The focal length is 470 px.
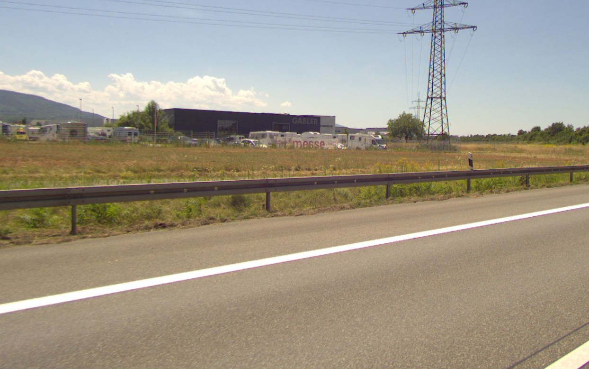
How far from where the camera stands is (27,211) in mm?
10272

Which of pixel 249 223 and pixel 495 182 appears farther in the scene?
pixel 495 182

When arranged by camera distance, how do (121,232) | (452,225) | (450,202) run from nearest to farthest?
(121,232) < (452,225) < (450,202)

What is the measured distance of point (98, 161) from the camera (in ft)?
59.8

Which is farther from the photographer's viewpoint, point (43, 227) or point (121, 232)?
point (43, 227)

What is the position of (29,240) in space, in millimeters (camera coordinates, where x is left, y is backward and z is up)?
(4059, -7782, -805)

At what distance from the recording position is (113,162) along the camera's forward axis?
1812 cm

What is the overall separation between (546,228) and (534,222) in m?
0.79

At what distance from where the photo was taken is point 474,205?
11.6 metres

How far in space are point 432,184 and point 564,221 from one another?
8040mm

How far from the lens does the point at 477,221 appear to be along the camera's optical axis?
372 inches

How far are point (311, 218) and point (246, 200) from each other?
13.8ft

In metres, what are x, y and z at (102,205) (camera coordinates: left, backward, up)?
(4.03, -10.44, -0.39)

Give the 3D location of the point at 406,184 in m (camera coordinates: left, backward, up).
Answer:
(-3.93, -16.15, 0.00)

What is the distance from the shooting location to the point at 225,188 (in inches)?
403

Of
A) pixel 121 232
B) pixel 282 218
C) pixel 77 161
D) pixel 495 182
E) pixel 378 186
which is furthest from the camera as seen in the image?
pixel 495 182

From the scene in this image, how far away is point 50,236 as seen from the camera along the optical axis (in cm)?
806

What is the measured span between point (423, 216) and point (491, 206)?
2.75 m

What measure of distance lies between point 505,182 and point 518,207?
6952 millimetres

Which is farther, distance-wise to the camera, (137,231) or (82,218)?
(82,218)

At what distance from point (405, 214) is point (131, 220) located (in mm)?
5657

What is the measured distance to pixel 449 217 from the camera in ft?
31.8

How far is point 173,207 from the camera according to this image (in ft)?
38.5
